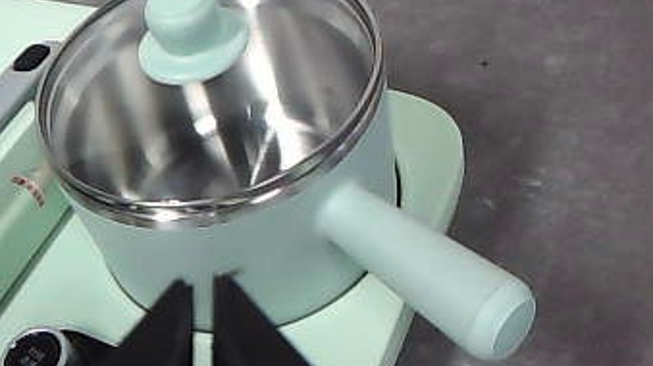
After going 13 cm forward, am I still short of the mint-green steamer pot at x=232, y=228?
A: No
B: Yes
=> B
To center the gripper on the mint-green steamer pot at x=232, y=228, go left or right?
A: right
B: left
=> A
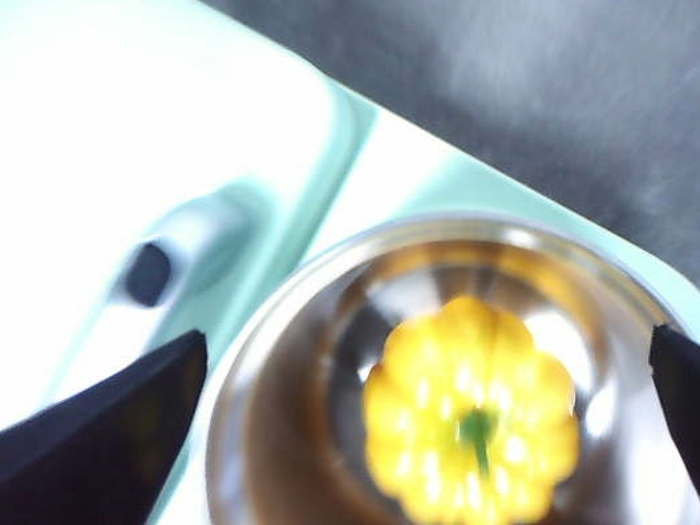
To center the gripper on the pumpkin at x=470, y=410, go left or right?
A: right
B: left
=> A
